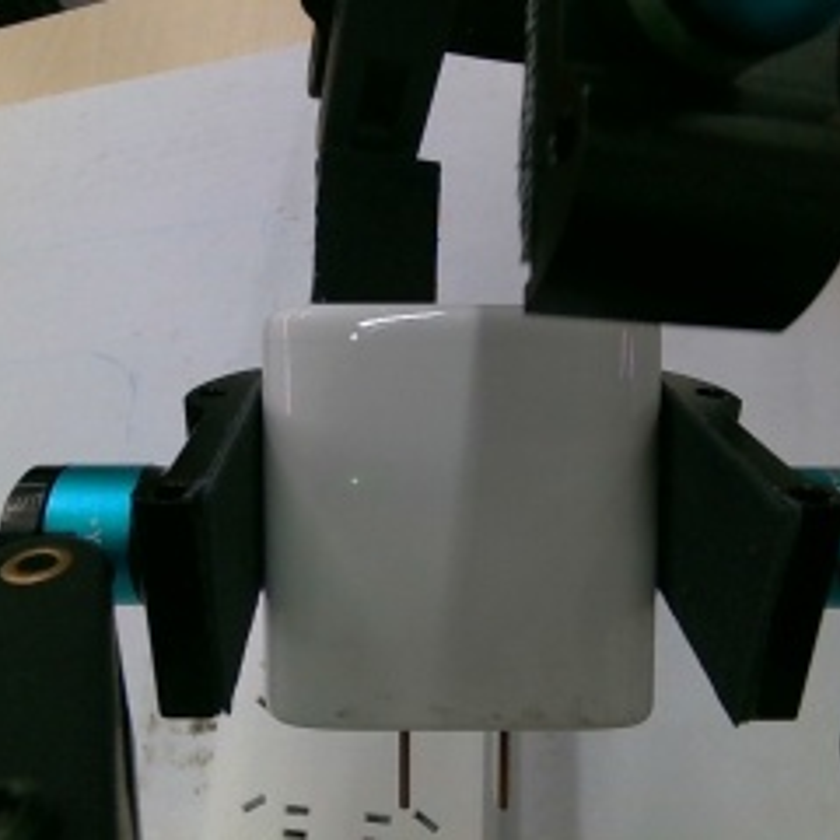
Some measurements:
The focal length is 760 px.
Q1. To widen the gap between the white power strip located at (222, 806) and the white USB charger located at (467, 526) by nudging only the white USB charger located at (467, 526), which side of the white USB charger located at (467, 526) do you touch, left or right, in the camera's view?
A1. Left

Q2. Should a gripper that must stay clear of the white power strip located at (222, 806) avoid moving right from the white USB charger located at (467, 526), as seen by the camera?
A2. No

